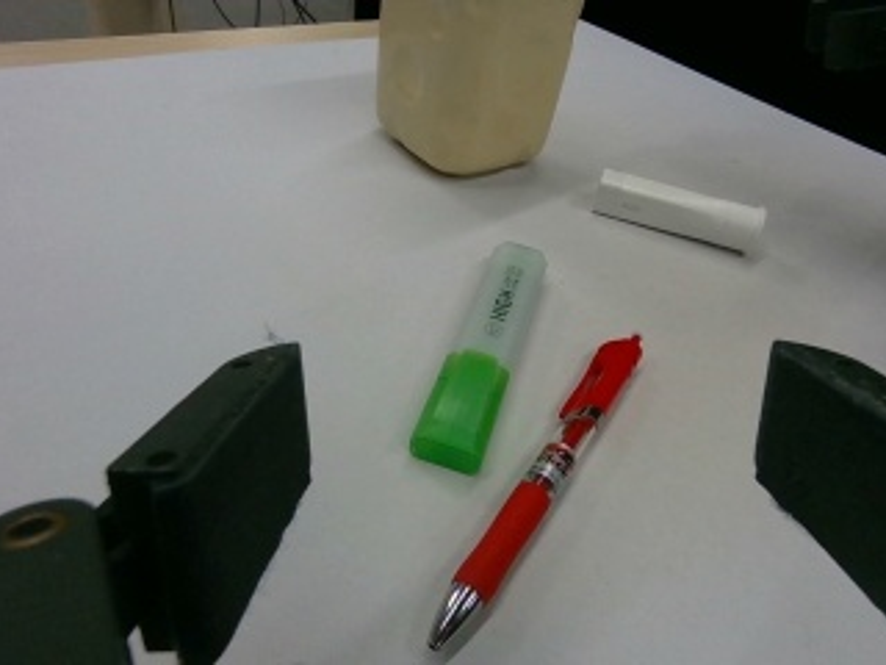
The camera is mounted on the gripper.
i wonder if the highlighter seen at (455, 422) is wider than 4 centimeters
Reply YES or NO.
NO
